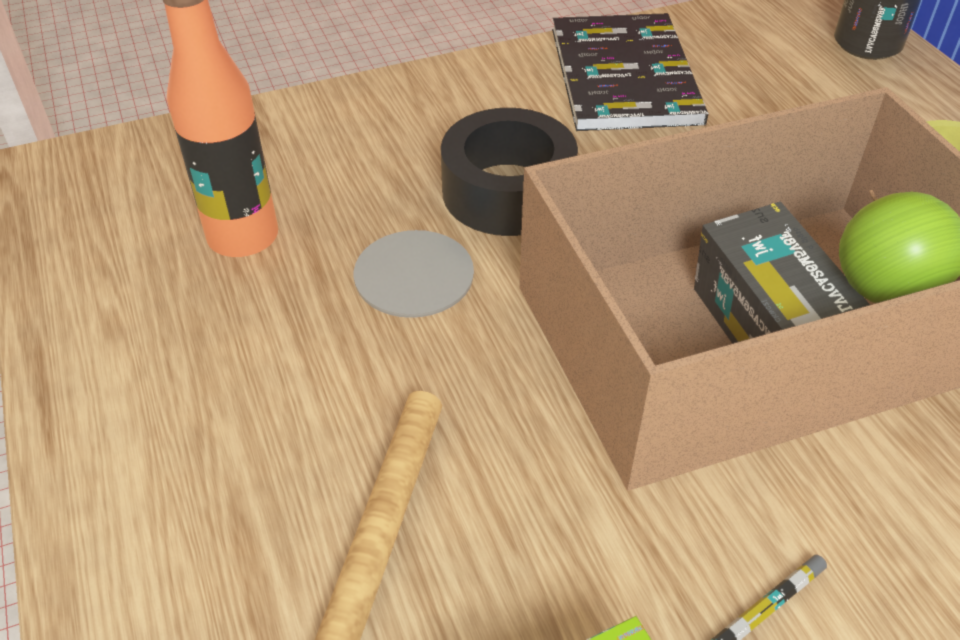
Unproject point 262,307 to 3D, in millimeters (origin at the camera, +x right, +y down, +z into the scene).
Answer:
(-169, -10, 751)

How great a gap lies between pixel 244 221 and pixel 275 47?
1745 millimetres

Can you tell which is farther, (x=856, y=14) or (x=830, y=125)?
(x=856, y=14)

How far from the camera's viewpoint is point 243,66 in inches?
91.25

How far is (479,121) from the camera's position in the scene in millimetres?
836

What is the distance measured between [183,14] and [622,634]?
0.48m

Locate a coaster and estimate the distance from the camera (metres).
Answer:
(413,273), 0.770 metres

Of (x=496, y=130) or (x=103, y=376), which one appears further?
(x=496, y=130)

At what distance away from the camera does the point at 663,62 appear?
3.148ft

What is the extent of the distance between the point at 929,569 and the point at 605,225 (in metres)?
0.32

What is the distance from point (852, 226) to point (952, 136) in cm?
32.0

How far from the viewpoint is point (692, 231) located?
77.9 cm

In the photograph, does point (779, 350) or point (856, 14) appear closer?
point (779, 350)

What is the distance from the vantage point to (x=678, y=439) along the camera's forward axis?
61.1 centimetres

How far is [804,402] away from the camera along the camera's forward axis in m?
0.63

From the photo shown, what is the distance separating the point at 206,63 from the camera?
2.209 ft

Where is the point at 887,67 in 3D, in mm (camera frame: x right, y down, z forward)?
(414, -256, 979)

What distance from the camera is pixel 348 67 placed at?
2314 mm
